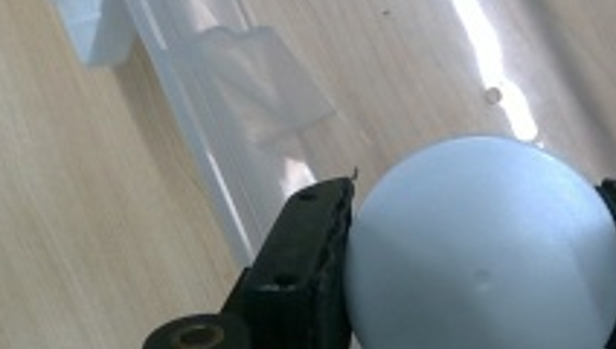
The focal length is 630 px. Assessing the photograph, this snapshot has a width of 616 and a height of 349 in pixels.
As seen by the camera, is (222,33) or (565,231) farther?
(222,33)

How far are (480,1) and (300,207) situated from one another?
0.156m

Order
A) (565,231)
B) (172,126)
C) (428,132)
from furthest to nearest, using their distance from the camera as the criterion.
1. (172,126)
2. (428,132)
3. (565,231)

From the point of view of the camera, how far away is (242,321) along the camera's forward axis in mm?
74

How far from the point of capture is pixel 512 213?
0.083m

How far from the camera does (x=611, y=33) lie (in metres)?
0.210

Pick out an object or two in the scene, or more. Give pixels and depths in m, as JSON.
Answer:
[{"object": "pale blue-white ball", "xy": [480, 271], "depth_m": 0.082}]

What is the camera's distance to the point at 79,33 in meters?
0.186

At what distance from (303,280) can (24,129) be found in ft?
0.679

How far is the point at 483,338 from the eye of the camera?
3.23 inches

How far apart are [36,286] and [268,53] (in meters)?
0.119

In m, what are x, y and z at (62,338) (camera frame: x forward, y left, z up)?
(0.243, 0.086, -0.059)

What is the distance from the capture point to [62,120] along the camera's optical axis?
0.820 ft

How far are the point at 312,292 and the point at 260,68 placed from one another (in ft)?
0.558

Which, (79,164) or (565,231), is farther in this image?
(79,164)

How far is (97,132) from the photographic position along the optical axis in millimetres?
247

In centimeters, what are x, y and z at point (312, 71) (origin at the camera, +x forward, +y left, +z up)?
(23.1, -0.2, 3.7)

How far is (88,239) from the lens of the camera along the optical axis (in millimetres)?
244
